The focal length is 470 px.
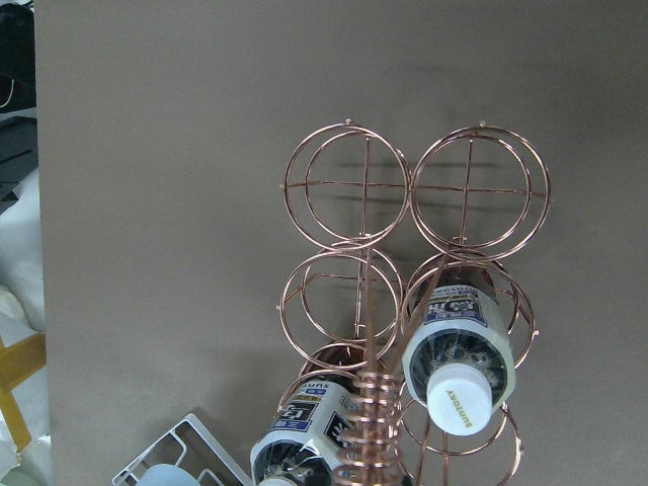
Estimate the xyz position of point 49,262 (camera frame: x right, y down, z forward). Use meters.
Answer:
(-0.317, 0.020, 0.541)

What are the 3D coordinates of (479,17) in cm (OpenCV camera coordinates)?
(14.1, -20.8, 42.8)

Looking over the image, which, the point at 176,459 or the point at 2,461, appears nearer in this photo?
the point at 176,459

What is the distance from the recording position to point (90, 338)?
1.795 ft

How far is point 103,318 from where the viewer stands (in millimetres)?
540

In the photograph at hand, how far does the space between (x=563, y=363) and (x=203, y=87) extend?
0.45 m

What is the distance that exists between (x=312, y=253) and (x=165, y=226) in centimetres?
16.4

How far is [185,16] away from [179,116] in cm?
9.9

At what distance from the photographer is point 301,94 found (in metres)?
0.47

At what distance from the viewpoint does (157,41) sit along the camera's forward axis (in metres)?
0.48

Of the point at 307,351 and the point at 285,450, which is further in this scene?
the point at 307,351

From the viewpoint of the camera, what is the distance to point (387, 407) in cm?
28.2

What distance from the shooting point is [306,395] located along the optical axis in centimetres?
36.9

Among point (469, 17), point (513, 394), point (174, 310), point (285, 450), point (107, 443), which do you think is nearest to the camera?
point (285, 450)

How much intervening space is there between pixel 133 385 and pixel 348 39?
0.45 m

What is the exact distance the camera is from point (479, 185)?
450 mm

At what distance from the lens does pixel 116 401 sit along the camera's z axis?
0.55 m

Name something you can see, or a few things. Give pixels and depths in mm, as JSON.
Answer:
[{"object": "basket", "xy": [344, 182], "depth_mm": 470}]
